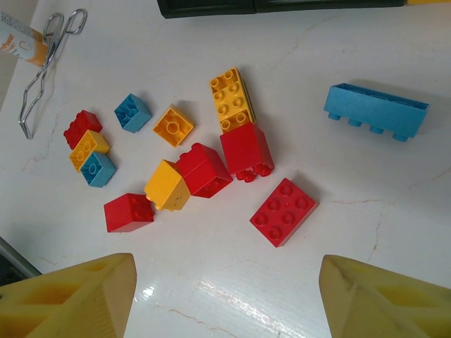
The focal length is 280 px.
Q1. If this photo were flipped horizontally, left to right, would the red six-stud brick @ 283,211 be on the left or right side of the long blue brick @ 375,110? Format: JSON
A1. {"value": "right"}

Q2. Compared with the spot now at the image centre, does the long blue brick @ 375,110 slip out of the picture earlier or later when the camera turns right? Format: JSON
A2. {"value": "later"}

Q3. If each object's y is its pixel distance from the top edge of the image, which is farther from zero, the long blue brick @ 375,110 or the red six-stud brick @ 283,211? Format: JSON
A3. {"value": "the red six-stud brick"}

